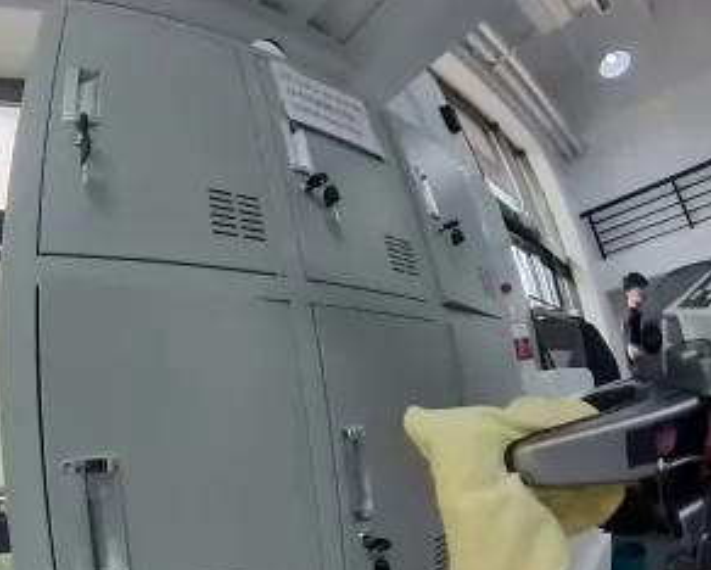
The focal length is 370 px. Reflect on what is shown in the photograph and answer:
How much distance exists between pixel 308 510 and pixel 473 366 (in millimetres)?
429

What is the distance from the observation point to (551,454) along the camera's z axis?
0.183m

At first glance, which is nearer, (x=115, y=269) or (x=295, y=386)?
(x=115, y=269)

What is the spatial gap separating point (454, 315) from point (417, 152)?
35.2cm

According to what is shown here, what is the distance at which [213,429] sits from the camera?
0.283 m

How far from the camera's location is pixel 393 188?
0.696 metres

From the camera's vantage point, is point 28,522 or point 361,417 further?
point 361,417

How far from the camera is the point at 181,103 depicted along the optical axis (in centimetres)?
43.5

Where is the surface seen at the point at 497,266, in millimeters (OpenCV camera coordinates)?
(368, -56, 1026)

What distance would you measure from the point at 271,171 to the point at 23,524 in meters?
0.478

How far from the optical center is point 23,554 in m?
0.134

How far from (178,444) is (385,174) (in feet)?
1.921

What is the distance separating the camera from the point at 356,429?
41.2 centimetres

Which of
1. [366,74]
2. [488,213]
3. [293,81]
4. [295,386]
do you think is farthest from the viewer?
[366,74]

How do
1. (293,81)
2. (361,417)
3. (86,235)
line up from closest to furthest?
(86,235) < (361,417) < (293,81)

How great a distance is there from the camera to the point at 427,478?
0.476m

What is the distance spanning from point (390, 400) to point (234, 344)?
230mm

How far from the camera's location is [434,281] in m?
0.670

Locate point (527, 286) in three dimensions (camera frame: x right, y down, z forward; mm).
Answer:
(1624, -43, 3703)

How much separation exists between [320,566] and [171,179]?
1.452ft

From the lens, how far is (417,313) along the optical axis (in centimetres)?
59.3

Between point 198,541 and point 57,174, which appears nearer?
point 198,541

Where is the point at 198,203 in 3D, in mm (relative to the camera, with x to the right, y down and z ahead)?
(-161, -95, 384)
